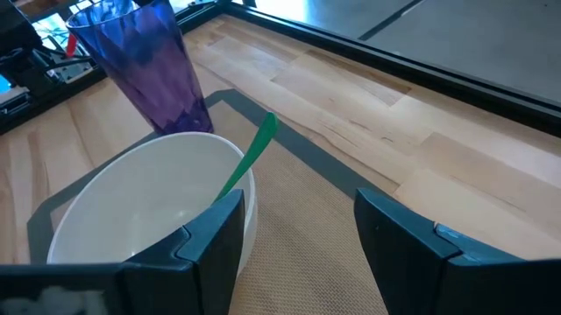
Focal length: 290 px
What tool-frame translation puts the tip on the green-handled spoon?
Move the gripper 17 mm left, 8 mm up and 85 mm forward.
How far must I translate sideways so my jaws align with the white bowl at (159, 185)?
117 mm left, roughly.
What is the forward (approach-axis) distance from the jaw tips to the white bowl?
Close to 130 mm.
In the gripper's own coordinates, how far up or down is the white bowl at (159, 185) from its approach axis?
The gripper's vertical error to the white bowl at (159, 185), expressed in its own frame, is 58 mm down.
